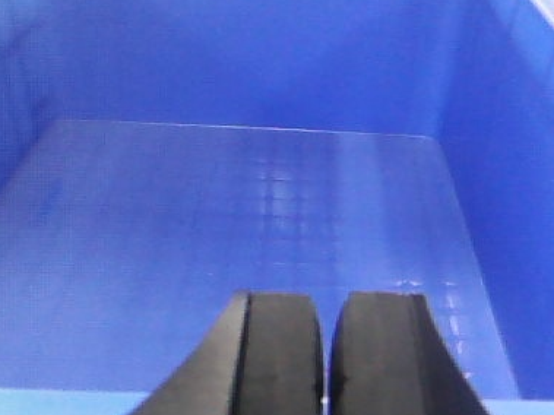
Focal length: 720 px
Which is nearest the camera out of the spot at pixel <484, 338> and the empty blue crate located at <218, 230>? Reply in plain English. the spot at pixel <484, 338>
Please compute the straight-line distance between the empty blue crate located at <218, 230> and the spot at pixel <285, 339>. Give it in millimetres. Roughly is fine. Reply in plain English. 337 millimetres
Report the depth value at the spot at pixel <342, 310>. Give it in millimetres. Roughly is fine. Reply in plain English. I'd say 107 millimetres.
